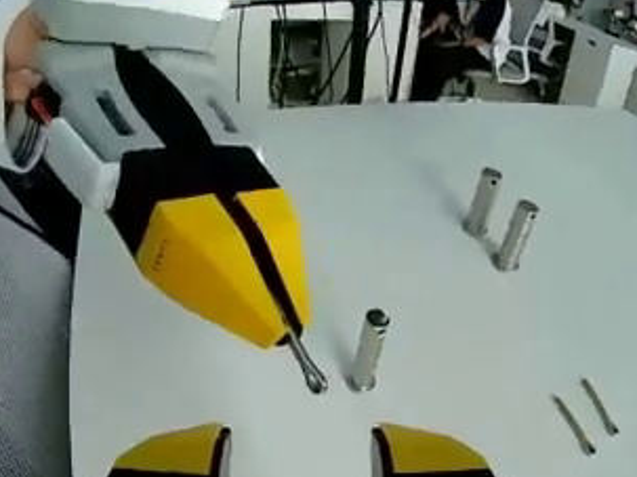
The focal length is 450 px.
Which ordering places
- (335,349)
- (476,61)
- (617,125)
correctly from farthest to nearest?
(476,61)
(617,125)
(335,349)

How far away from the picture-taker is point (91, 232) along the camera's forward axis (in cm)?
37.2

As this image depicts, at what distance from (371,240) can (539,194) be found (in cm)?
25.2

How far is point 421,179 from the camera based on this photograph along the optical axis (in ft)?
1.619

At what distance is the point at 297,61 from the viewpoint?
2.573m

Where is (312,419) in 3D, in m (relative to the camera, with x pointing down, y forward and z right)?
(0.108, 0.251, -0.002)

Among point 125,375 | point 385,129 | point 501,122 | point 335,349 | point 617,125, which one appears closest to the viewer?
point 125,375

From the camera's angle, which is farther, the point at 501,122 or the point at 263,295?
the point at 501,122

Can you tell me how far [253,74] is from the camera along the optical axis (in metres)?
1.950

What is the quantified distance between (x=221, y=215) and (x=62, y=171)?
2.19 inches

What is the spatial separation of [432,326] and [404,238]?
0.106 m

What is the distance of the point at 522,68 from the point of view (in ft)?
7.622

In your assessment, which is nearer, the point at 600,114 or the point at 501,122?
the point at 501,122

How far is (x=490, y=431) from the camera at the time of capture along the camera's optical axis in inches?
9.77

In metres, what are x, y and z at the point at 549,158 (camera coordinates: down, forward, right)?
(-0.116, 0.591, 0.345)

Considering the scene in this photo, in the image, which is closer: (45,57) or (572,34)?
(45,57)

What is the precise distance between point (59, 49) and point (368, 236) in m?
0.312

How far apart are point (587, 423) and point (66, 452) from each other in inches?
13.81

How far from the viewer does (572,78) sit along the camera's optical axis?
2.957m

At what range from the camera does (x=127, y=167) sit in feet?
0.384

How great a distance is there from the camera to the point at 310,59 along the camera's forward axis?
2.555 meters

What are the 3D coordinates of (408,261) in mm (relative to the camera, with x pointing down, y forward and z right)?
(20, 376, 78)

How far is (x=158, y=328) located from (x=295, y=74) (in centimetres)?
253.9
